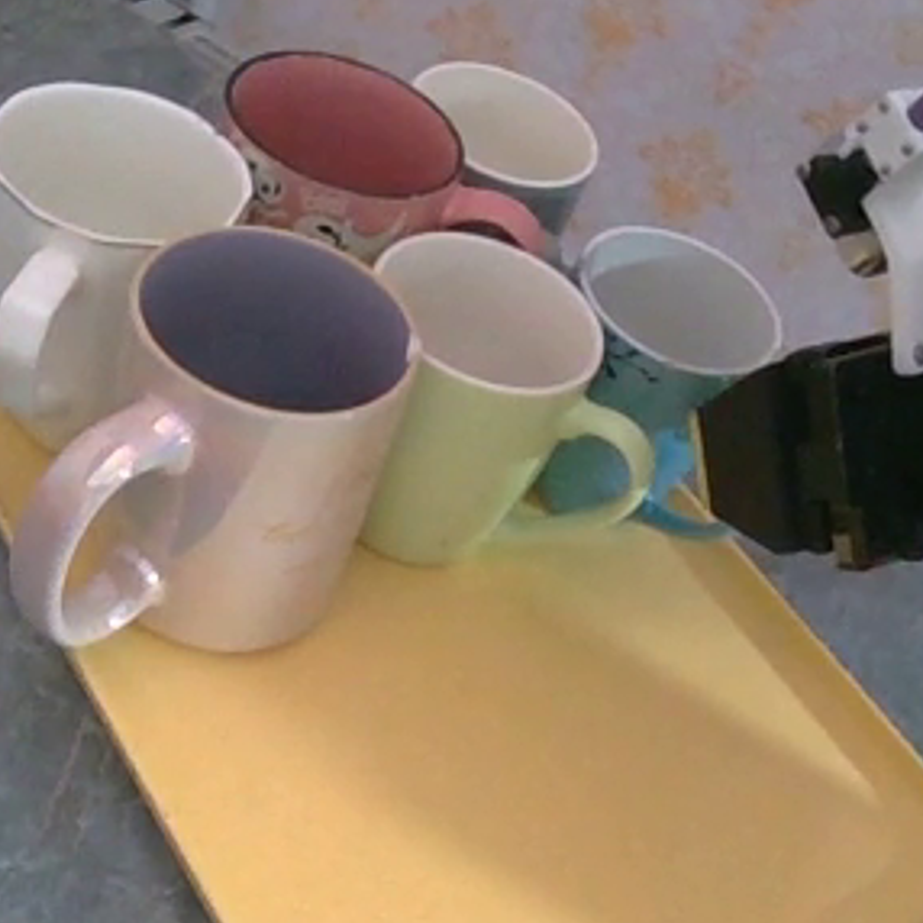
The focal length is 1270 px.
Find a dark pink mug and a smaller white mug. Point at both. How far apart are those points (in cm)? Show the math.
Dark pink mug: at (343, 140), depth ≈ 46.0 cm
Smaller white mug: at (508, 127), depth ≈ 52.0 cm
Difference across the image ≈ 6.6 cm
Depth difference = 52.0 - 46.0 = 6.0 cm
Total distance = sqrt(difference across the image^2 + depth difference^2) = sqrt(6.6^2 + 6.0^2) = 8.9 cm
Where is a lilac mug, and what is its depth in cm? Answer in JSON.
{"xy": [259, 417], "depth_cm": 34.4}
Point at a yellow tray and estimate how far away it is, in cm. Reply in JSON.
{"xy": [534, 856], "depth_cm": 41.9}
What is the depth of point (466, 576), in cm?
48.9
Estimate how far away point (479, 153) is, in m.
0.506
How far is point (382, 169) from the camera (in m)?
0.459
